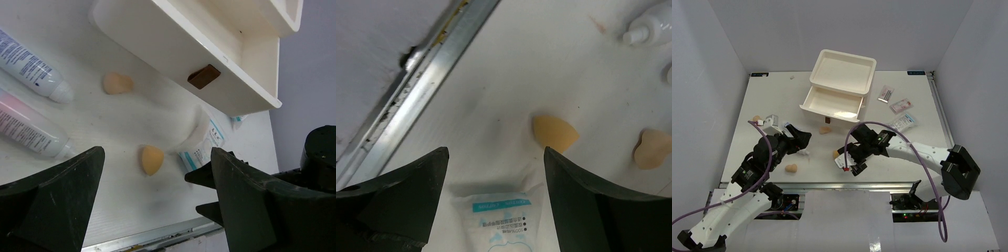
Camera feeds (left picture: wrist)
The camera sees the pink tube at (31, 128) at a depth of 25.6 cm.
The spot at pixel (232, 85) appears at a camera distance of 25.7 cm.
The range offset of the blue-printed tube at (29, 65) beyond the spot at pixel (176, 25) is 7.4 cm.
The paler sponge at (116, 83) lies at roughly 35.4 cm from the camera.
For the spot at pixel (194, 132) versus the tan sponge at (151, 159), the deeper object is the spot at pixel (194, 132).
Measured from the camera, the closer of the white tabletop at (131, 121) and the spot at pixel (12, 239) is the spot at pixel (12, 239).
